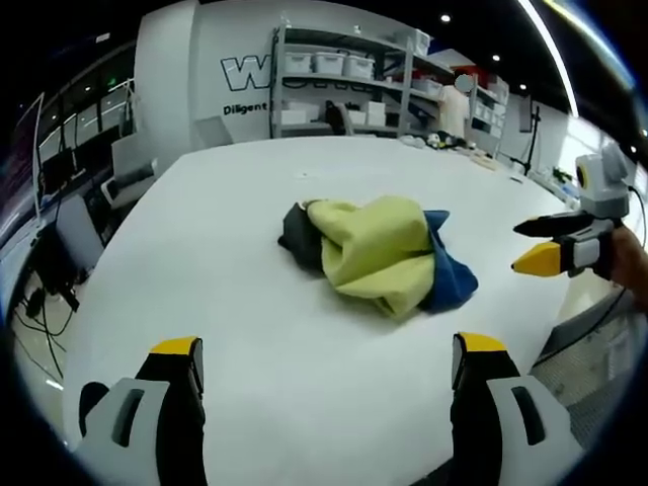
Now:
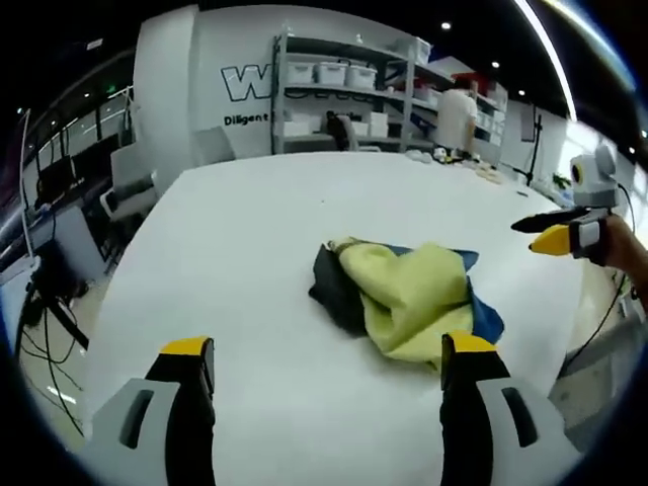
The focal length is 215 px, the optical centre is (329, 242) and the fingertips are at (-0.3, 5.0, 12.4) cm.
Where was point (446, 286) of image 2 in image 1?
[402, 229]
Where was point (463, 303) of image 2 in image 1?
[425, 252]
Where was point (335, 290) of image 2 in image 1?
[302, 239]
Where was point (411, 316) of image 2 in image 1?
[364, 253]
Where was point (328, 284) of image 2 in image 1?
[296, 234]
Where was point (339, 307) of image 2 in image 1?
[303, 252]
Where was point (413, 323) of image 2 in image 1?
[366, 261]
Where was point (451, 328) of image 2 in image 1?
[408, 271]
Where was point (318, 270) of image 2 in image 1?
[288, 223]
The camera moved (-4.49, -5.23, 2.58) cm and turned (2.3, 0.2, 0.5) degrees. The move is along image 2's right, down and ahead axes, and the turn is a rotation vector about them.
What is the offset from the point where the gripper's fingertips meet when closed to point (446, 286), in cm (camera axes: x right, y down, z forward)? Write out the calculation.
Match in image 1: (402, 229)
Lens distortion: too large to triangulate
Depth by eye: about 19.4 cm
Right of the camera: about 12.0 cm
Down from the camera: about 4.4 cm
Offset = (right, down, depth) - fingertips = (12.0, 4.4, 19.4) - (-0.3, 5.0, 12.4) = (12.3, -0.6, 7.0) cm
If I closed now, would that point be between the fingertips? no
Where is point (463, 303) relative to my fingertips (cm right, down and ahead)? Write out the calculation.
Match in image 1: (425, 252)
Lens distortion: too large to triangulate
Depth by eye: about 21.4 cm
Right of the camera: about 16.1 cm
Down from the camera: about 7.2 cm
Offset = (right, down, depth) - fingertips = (16.1, 7.2, 21.4) - (-0.3, 5.0, 12.4) = (16.4, 2.2, 9.0) cm
If I closed now, would that point be between the fingertips? no
